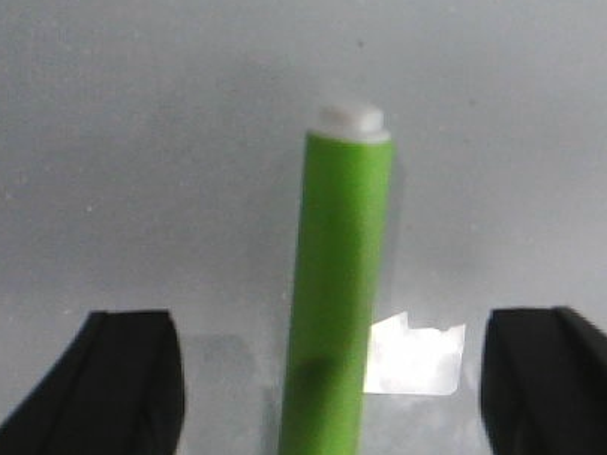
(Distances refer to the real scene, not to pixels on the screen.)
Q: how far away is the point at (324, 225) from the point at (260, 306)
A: 23 mm.
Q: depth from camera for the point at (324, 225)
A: 140 mm.
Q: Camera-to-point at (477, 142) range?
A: 145 mm.
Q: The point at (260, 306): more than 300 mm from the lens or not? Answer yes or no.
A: No.
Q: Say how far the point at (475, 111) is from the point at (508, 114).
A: 7 mm.
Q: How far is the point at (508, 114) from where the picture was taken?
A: 144 mm.
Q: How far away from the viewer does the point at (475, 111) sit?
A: 144 mm.
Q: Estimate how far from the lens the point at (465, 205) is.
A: 148 mm.
